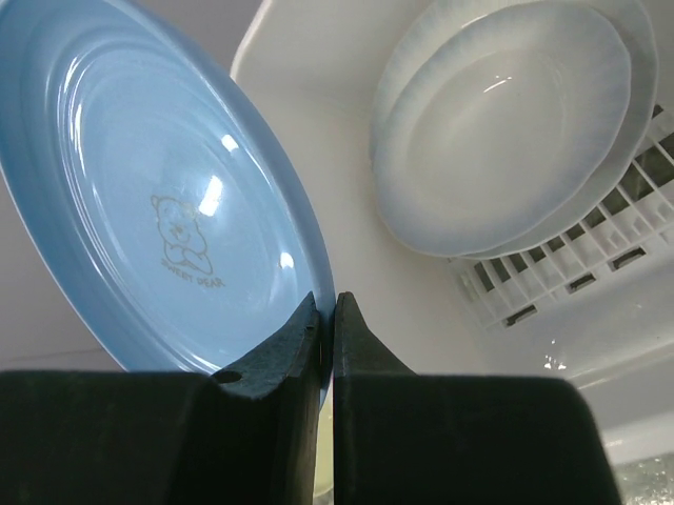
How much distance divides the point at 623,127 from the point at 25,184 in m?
0.317

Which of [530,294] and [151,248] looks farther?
[530,294]

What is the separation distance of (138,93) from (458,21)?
245 mm

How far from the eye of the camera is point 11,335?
766 millimetres

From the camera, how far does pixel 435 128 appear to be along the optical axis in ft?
1.033

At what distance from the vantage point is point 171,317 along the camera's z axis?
0.221 meters

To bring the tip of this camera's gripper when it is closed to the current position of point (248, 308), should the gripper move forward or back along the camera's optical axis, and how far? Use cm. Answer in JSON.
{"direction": "forward", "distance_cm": 3.3}

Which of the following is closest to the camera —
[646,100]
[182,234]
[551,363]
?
[182,234]

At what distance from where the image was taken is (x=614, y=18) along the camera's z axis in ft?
0.751

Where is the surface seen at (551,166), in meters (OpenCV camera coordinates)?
(0.119, -0.048, 0.237)

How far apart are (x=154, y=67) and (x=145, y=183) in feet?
0.188

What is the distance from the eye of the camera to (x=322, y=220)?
0.310 metres

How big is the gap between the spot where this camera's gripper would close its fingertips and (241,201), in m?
0.050

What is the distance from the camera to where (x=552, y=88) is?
0.252m

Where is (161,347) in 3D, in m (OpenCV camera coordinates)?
(-0.102, 0.054, 0.228)

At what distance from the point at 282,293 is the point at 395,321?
145 mm

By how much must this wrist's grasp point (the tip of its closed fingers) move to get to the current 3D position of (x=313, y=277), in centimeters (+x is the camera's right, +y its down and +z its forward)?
(-0.4, -1.1, -2.7)

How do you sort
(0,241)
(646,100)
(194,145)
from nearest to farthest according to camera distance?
1. (194,145)
2. (646,100)
3. (0,241)

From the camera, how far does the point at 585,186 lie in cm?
23.9

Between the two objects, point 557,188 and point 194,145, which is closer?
point 194,145

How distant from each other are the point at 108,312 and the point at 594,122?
0.939ft

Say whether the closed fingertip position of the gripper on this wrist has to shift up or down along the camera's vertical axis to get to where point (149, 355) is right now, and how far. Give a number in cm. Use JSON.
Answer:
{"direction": "down", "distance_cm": 4.0}

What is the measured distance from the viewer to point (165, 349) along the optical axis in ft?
0.745

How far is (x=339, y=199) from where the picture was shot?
33.2 centimetres

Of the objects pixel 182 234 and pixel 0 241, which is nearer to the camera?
pixel 182 234

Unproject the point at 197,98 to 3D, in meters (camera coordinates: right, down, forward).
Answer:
(-0.049, -0.051, 0.137)

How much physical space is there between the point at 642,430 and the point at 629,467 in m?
0.028
